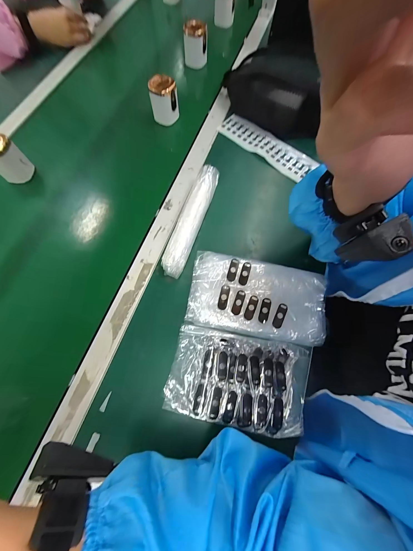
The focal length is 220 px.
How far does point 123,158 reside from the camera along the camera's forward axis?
1.913 feet

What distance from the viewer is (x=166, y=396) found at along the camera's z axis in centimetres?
31.6

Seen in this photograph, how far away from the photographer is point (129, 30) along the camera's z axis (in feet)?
2.460

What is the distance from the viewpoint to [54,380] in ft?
1.394

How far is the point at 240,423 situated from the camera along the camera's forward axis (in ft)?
1.015

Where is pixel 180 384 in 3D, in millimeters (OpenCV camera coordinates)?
(-39, 163, 322)

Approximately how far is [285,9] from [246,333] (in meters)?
0.803

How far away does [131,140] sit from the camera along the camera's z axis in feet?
1.748

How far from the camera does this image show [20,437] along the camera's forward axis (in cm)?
35.2

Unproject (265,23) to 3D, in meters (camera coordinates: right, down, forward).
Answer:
(0.189, -0.809, 0.694)

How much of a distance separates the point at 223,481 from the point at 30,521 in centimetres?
16.7

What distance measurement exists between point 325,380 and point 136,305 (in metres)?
0.392

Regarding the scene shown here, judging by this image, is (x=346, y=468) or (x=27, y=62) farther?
(x=27, y=62)

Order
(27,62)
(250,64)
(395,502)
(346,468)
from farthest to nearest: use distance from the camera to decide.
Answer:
1. (27,62)
2. (250,64)
3. (346,468)
4. (395,502)

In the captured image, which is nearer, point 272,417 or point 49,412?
point 272,417

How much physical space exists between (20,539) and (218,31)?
42.24 inches

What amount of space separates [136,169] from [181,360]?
0.533m

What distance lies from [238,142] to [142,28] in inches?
28.22

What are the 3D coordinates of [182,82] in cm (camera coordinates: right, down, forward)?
(-7.1, -57.2, 64.3)

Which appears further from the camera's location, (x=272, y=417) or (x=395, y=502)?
(x=272, y=417)

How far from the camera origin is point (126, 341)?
1.168 feet

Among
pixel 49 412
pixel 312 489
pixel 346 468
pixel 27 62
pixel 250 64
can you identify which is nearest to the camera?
pixel 312 489

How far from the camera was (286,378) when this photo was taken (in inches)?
12.88
